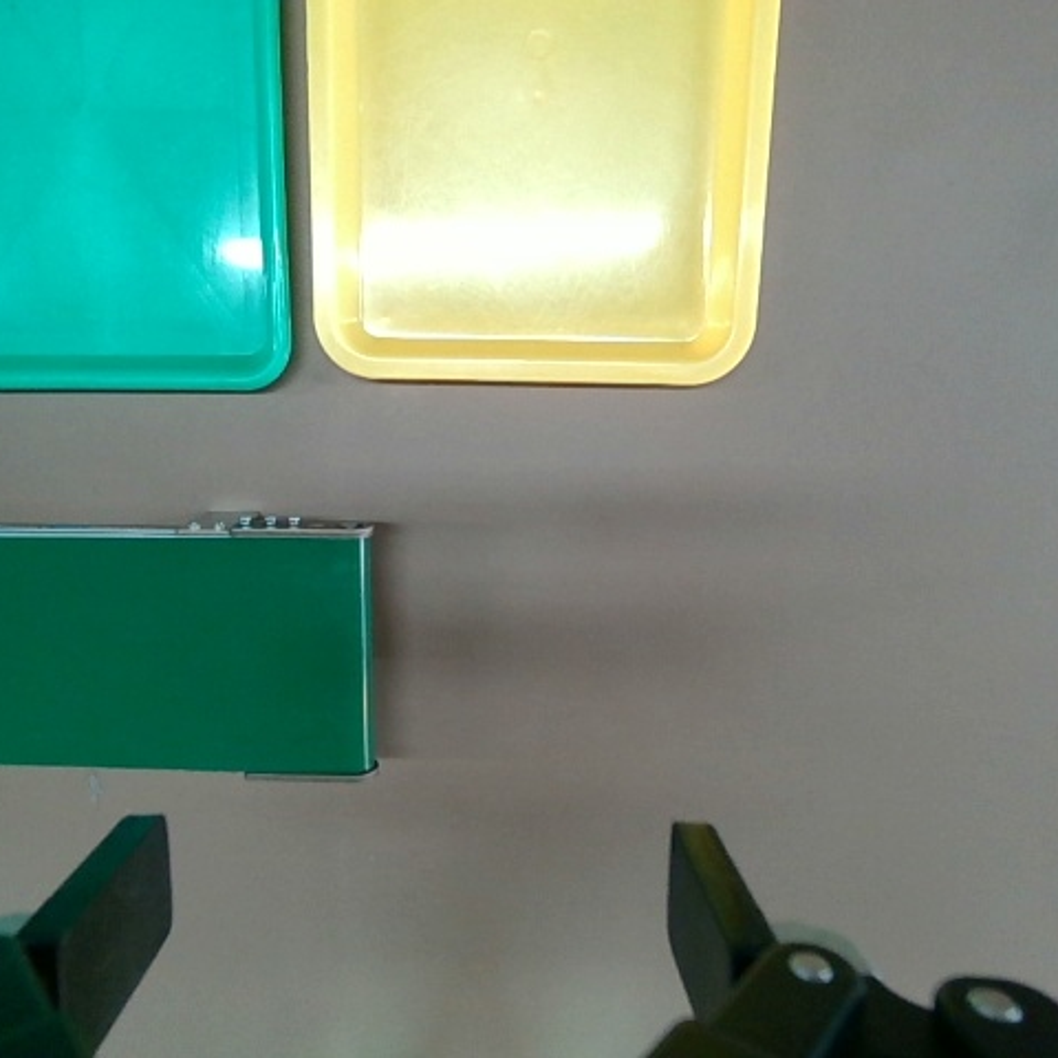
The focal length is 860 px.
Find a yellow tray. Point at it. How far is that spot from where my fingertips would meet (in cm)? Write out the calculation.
Where the fingertips would meet: at (427, 843), depth ≈ 16.4 cm
Yellow tray: at (534, 190), depth ≈ 52.2 cm
Forward = object depth - fingertip depth = 52.2 - 16.4 = 35.8 cm
Right of the fingertips ≈ 4.2 cm
Down from the fingertips ≈ -26.9 cm
Distance = √(forward² + right² + down²) = √(35.8² + 4.2² + (-26.9)²) = 45.0 cm
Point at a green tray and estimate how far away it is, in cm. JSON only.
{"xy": [82, 190], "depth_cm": 52.9}
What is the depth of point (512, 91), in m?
0.510
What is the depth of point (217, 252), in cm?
53.4
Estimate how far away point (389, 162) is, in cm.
52.0
